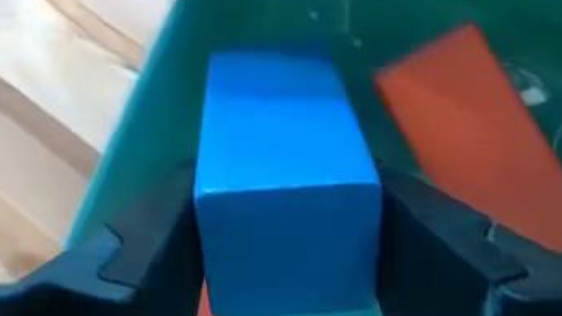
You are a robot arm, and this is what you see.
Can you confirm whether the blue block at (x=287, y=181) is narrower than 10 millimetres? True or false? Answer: false
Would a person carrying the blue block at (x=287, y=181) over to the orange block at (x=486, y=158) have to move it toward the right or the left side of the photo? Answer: right
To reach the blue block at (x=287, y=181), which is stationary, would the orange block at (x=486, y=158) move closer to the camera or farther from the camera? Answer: closer
